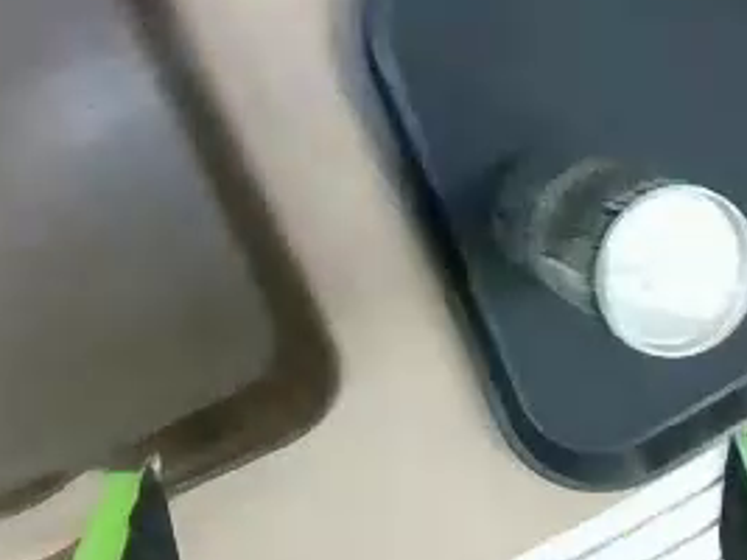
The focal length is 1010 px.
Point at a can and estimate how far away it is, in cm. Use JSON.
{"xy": [658, 256], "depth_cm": 29.3}
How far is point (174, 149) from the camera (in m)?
0.364
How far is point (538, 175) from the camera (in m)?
0.395
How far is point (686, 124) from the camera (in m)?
0.416
